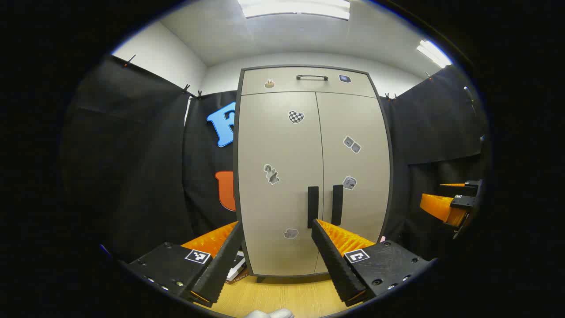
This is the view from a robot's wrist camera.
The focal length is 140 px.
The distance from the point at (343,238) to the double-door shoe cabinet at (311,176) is 310 mm.
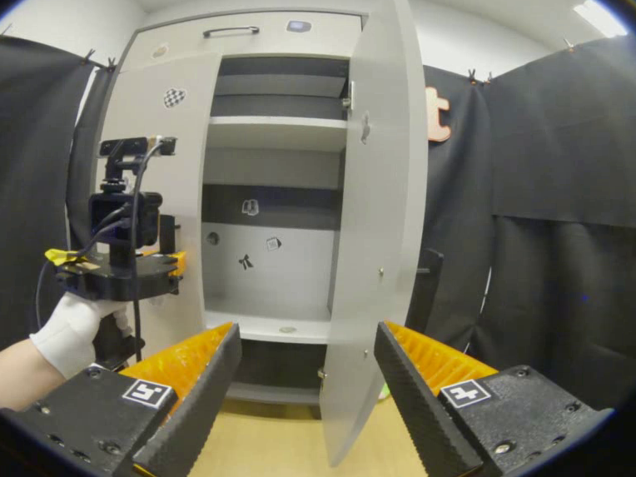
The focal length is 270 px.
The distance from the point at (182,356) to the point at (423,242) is 1050 mm.
